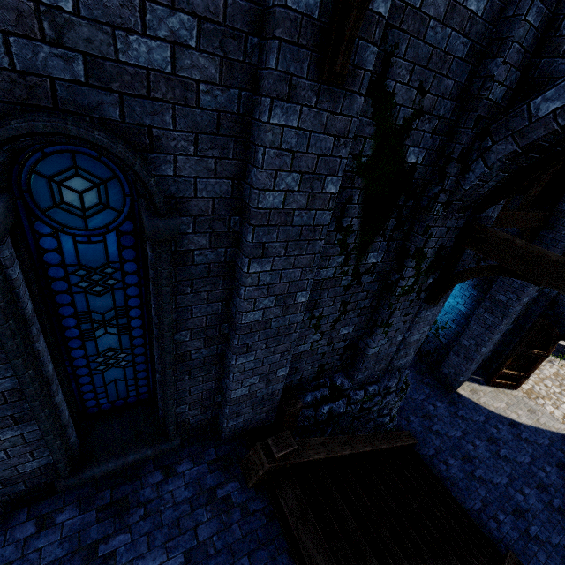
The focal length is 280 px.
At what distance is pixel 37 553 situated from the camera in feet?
11.1

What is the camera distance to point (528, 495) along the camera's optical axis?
26.6 ft

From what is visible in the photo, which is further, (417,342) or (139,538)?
(417,342)

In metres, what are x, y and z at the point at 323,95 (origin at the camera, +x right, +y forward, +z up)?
(0.36, 2.50, 1.65)

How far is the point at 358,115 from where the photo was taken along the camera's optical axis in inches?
110

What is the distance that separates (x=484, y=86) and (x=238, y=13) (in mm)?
3131

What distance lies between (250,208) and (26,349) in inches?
96.0

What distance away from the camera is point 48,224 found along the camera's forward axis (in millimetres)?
2674

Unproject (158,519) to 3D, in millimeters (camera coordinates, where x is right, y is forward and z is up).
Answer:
(-1695, 3861, -3240)

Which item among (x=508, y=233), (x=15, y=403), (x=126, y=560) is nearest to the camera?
(x=15, y=403)

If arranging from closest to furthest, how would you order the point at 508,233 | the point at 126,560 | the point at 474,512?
1. the point at 126,560
2. the point at 474,512
3. the point at 508,233

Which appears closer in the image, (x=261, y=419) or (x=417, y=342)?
(x=261, y=419)

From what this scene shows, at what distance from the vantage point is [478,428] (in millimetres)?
9758

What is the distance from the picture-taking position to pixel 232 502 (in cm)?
418

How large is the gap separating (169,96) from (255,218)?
1201 millimetres

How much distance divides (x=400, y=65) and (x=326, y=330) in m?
3.80

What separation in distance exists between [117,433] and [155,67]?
454cm

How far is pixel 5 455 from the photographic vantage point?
3299 mm

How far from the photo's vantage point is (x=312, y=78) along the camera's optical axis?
7.80ft

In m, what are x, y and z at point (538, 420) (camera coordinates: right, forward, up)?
(9.55, 10.55, -5.16)

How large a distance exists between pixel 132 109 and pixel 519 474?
12762 mm

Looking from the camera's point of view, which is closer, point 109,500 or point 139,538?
point 139,538

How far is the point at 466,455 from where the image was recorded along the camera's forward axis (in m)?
8.80
